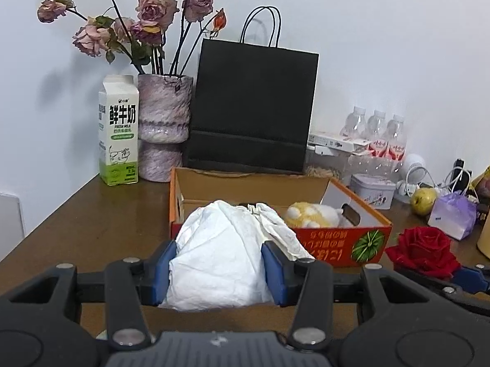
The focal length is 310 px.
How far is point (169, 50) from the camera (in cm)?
70.1
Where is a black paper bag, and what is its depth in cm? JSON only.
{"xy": [251, 111], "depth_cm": 64.4}
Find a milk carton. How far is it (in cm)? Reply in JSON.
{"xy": [118, 133], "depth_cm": 61.6}
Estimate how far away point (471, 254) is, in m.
0.457
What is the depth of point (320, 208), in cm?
50.5
